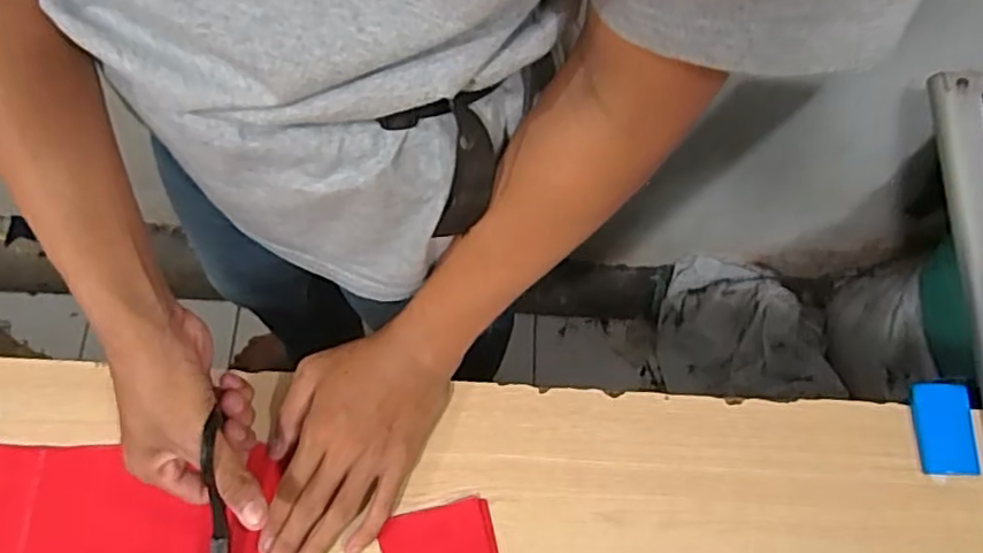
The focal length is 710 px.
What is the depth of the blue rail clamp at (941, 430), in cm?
53.3
